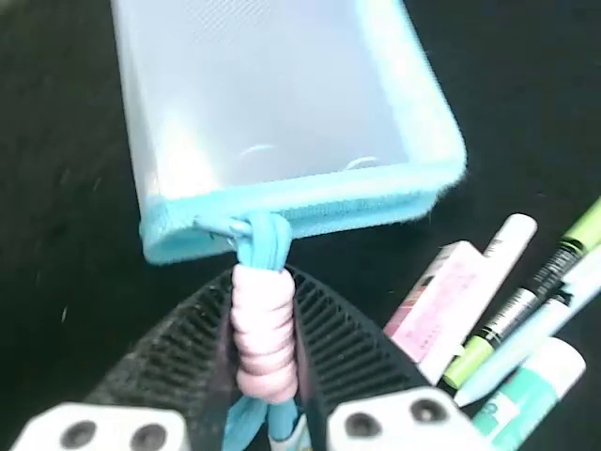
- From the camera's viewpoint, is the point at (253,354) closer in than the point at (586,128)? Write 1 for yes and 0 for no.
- 1
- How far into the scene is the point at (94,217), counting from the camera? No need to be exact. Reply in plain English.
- About 189mm from the camera.
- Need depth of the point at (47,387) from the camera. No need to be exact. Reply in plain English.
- It's roughly 170mm from the lens.
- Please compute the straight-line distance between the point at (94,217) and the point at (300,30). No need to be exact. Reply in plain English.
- I'd say 140mm.
